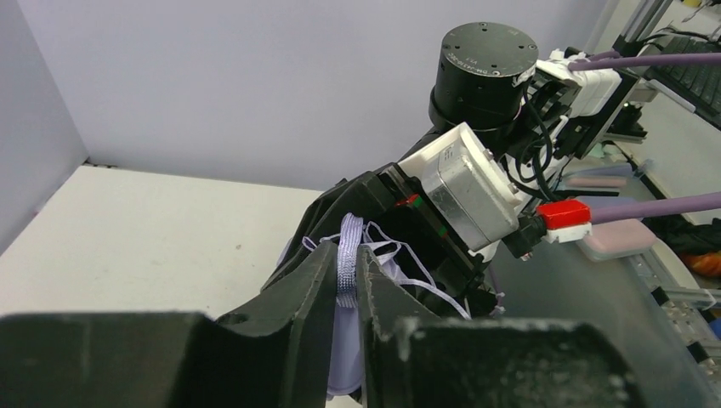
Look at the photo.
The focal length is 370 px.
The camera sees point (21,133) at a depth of 65 cm.
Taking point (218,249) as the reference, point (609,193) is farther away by 20 cm.
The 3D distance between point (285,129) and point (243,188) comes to 16 cm.
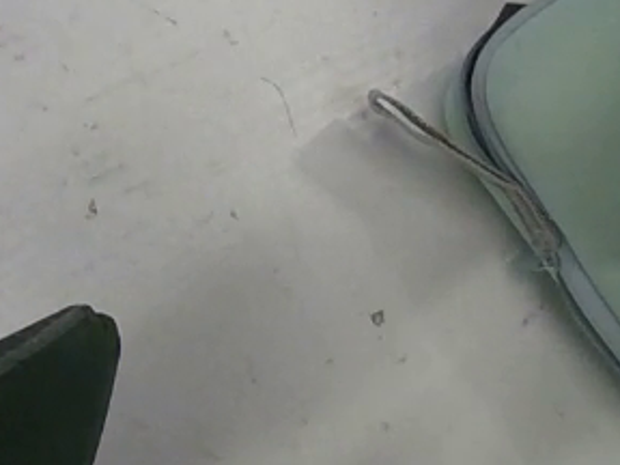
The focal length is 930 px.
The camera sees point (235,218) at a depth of 27 cm.
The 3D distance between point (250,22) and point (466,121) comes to 7 cm.
